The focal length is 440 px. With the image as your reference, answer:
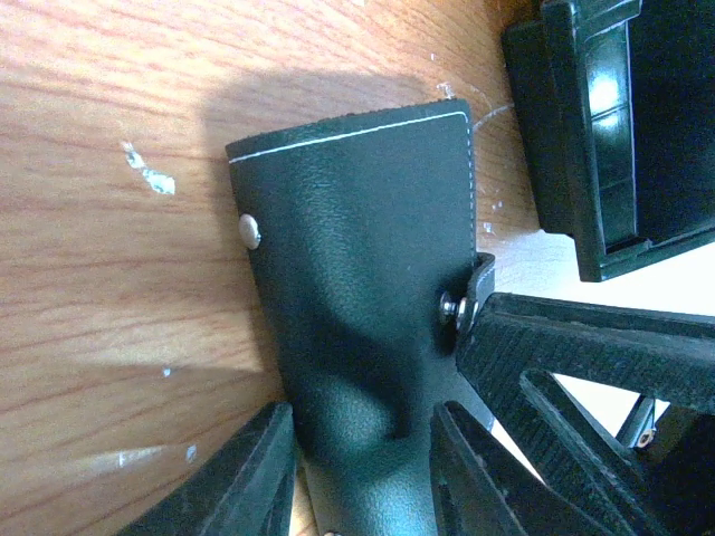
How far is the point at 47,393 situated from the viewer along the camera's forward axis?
64 mm

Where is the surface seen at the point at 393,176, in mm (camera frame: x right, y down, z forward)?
(9, -20, 96)

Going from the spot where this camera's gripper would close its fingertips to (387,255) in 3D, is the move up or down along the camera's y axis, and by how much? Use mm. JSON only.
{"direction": "up", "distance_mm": 38}

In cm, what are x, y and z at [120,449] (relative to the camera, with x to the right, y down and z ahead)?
(-3.9, 3.0, 7.2)

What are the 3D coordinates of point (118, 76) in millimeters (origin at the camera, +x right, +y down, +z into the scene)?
(-38, -31, 69)

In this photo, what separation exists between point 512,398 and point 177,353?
0.231 feet

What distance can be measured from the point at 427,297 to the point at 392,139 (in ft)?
0.127

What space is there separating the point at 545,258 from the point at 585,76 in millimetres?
105

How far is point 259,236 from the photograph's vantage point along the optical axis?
83 millimetres

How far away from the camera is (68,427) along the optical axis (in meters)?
0.066

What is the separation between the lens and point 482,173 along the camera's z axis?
0.169 metres

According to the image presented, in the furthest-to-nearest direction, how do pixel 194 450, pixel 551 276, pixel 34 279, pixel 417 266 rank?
1. pixel 551 276
2. pixel 417 266
3. pixel 194 450
4. pixel 34 279

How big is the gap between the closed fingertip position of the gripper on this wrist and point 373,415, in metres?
0.004

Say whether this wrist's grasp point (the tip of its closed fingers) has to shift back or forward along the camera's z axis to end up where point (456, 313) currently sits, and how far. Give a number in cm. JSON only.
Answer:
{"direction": "forward", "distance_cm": 2.0}

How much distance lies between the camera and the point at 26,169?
0.061 m

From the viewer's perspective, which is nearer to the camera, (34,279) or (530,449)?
(34,279)

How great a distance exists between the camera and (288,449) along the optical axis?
92 millimetres

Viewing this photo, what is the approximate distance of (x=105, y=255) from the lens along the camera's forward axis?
69 mm

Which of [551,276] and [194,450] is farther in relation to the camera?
[551,276]

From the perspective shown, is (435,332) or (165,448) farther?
(435,332)

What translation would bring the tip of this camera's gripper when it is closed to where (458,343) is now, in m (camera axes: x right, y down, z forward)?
(0.025, -0.016, 0.015)

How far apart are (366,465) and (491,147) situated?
0.131 m

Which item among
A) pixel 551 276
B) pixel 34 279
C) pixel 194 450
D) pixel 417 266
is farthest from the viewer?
pixel 551 276

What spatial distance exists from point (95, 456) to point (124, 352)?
17 millimetres

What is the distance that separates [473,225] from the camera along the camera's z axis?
0.125 m

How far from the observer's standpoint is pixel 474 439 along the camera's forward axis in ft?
0.241
